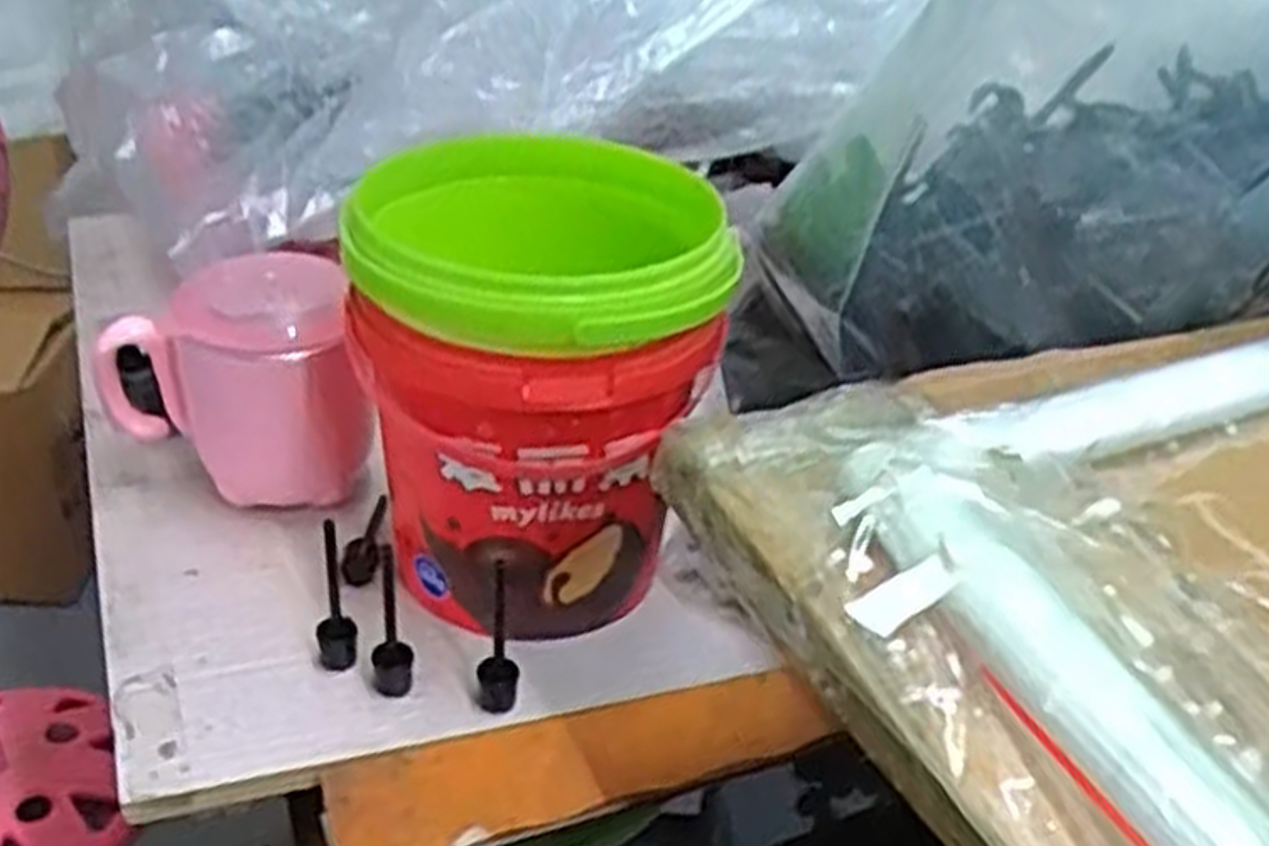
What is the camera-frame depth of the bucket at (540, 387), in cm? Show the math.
Edge pixels: (540, 134), (540, 640)
True size parallel to the image plane ≈ 19.1 cm
Size in the image = 640 - 134 = 506 px
Focal length ≈ 1280 px
Distance from the camera = focal length × true size / size in the image = 1280 × 19.1 / 506 = 48.3 cm
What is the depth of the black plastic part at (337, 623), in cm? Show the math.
Edge pixels: (332, 519), (331, 671)
True size parallel to the image plane ≈ 5.5 cm
Size in the image = √((332 - 331)² + (671 - 519)²) = 152 px
Distance from the camera = focal length × true size / size in the image = 1280 × 5.5 / 152 = 46.3 cm
